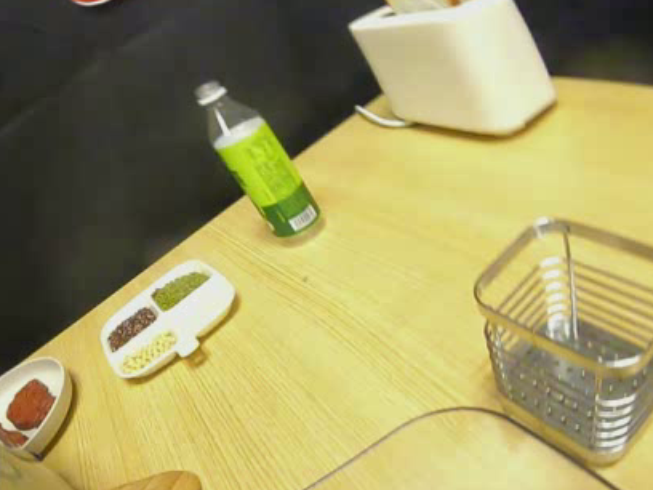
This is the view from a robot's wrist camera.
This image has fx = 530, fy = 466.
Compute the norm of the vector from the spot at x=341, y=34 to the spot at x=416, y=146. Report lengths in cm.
30.7 cm

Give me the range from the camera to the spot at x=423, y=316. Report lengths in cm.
40.0 cm

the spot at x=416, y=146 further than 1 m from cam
no

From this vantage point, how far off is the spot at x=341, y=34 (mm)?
806 mm

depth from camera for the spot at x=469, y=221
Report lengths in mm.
475 mm

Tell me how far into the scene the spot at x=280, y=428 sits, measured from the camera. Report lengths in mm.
357 mm

